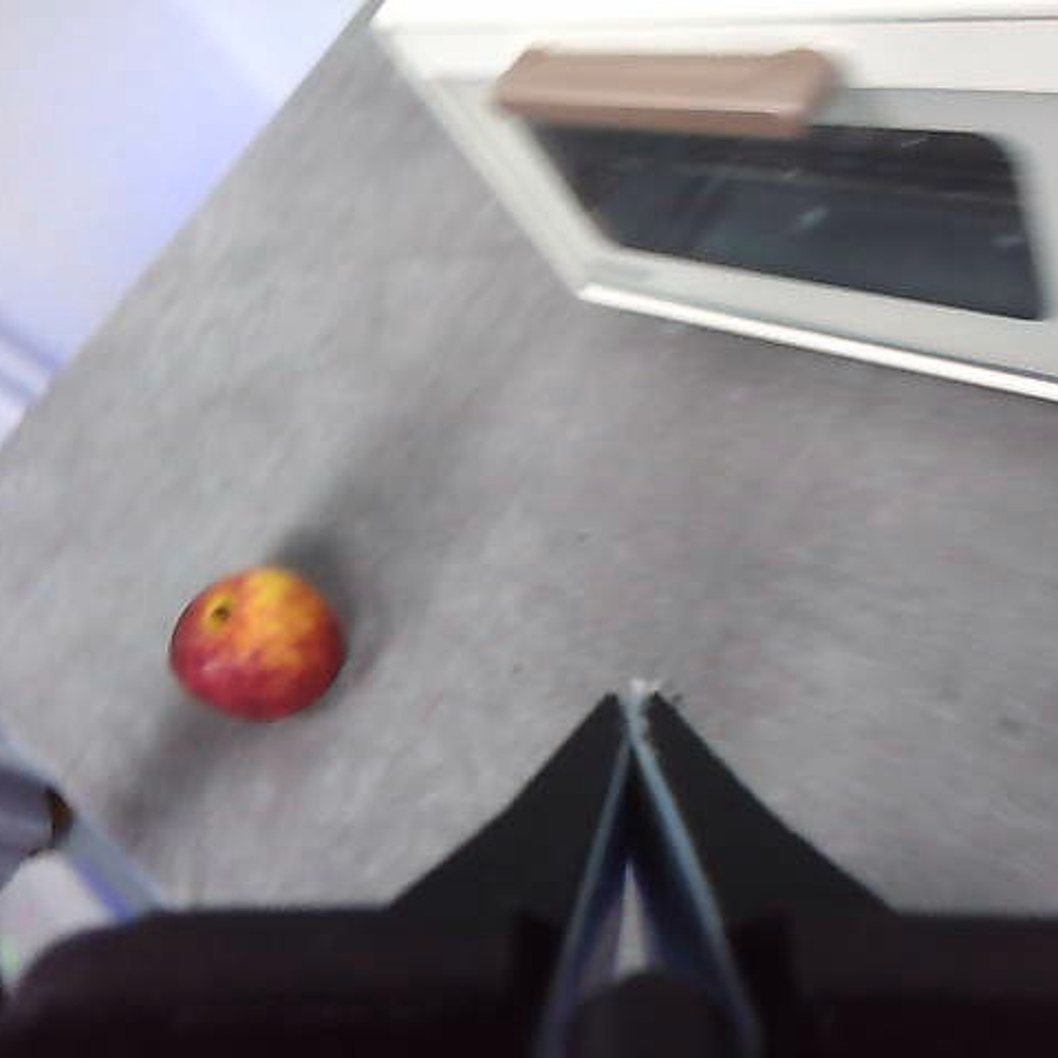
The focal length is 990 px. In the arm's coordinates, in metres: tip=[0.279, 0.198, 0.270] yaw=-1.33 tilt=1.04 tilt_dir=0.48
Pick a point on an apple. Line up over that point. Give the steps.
Apple: pixel (256, 640)
Spot straight below the gripper: (926, 1030)
Error right in the picture ≈ -0.276 m
Error up in the picture ≈ 0.174 m
Picture right, in the arm's axes = (cos(yaw), sin(yaw)) = (cos(-1.33), sin(-1.33)) = (0.238, -0.971)
Picture up, in the arm's axes = (-sin(yaw), cos(yaw)) = (0.971, 0.238)
Move = error right × picture right + error up × picture up = -0.276 × (0.238, -0.971) + 0.174 × (0.971, 0.238) = (0.103, 0.309) m
Target = tip + move = (0.279, 0.198) + (0.103, 0.309) = (0.382, 0.507) m
Distance to move = √(0.103² + 0.309²) = 0.326 m
Already lined up (within 0.02 m)? 0.326 ≥ 0.02, so no
